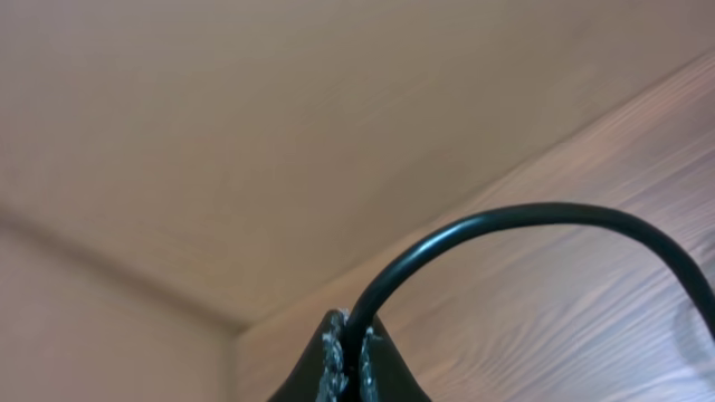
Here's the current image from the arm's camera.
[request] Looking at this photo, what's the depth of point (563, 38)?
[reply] 53cm
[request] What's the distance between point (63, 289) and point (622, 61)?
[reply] 98cm
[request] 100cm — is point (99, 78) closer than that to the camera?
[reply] yes
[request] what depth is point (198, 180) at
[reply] 57cm
